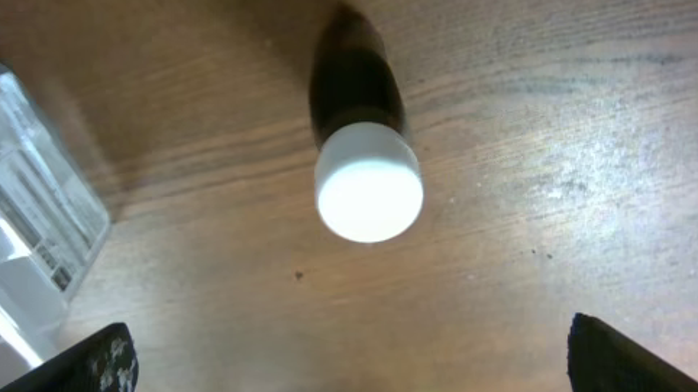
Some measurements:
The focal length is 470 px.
Input: The surface at (129, 93): less than 40 cm from camera?
Output: Yes
Input: What's the as-the-crow-flies distance from the surface at (336, 26) to the surface at (155, 155), in centimetres?
Output: About 11.6 cm
Input: depth of the surface at (97, 307)
Measure in centimetres.
Output: About 30.4 cm
Input: Checking: how far is the surface at (368, 91) from my camera right now, in centimetres?
Output: About 15.2 cm
